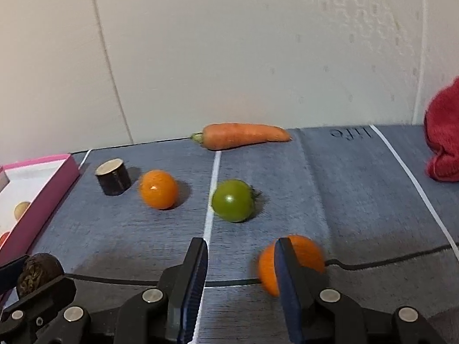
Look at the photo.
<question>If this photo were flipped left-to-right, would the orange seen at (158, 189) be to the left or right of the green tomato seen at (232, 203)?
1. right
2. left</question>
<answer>1</answer>
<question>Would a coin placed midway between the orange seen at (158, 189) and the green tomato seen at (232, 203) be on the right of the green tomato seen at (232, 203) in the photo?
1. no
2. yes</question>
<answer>1</answer>
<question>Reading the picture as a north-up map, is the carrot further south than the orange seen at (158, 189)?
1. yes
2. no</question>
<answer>2</answer>
